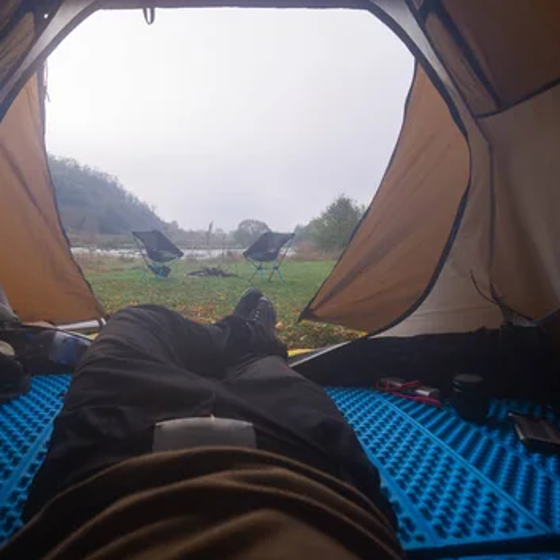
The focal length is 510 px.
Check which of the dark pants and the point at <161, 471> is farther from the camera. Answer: The dark pants
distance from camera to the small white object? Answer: 70.1 centimeters
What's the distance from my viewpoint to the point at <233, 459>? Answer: 64.0 centimeters
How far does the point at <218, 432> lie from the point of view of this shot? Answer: 70.2 centimeters
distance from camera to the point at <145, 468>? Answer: 63.4 centimeters
